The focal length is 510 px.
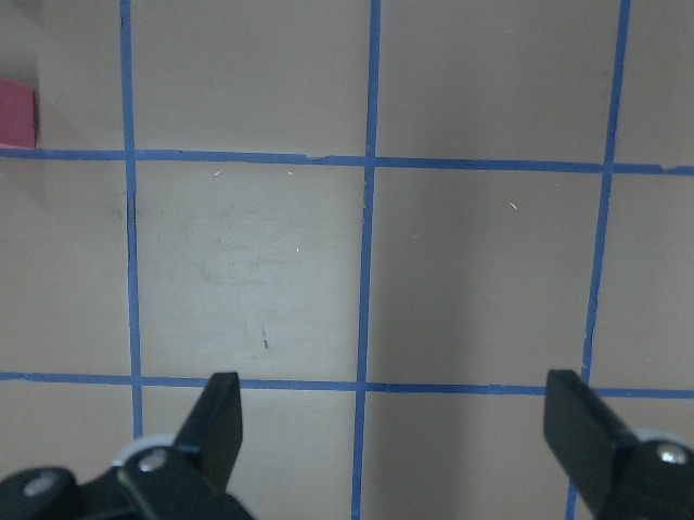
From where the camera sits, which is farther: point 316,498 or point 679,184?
point 316,498

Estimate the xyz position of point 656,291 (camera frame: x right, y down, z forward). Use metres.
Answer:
(0.316, 0.036, 0.532)

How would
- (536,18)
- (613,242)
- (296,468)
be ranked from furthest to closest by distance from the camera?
(296,468) → (613,242) → (536,18)

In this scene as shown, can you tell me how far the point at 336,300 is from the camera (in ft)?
1.741

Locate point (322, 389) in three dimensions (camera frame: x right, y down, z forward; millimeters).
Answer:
(-36, 141, 546)

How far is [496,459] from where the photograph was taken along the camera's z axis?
56.1 centimetres

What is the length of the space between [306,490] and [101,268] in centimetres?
32.6

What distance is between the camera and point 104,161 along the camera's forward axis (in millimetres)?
506

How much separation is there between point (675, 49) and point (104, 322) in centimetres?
63.8

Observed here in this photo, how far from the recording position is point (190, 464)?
0.337 ft

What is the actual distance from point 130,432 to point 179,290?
0.170 m

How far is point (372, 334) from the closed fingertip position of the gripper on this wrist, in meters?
0.380

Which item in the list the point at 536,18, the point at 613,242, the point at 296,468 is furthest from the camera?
the point at 296,468

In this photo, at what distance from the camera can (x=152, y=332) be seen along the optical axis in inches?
21.04

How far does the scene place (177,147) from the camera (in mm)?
505

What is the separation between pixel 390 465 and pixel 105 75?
500 mm

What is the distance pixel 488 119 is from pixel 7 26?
0.475m

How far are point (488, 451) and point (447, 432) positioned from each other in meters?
0.051

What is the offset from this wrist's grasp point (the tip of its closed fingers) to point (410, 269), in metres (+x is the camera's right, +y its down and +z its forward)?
(0.045, -0.027, 0.366)

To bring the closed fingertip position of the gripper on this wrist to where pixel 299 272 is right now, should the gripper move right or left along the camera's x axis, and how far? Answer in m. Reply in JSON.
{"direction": "left", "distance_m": 0.070}

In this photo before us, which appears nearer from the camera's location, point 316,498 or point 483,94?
point 483,94

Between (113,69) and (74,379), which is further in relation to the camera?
(74,379)

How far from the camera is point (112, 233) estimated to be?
518 millimetres

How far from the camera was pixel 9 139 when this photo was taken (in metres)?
0.466

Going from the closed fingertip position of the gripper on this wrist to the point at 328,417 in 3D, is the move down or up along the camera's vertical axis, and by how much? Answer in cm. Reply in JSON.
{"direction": "down", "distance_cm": 13.5}

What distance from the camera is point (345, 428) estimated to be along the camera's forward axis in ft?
1.815

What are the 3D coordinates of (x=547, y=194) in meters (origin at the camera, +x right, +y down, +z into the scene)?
(0.194, -0.065, 0.514)
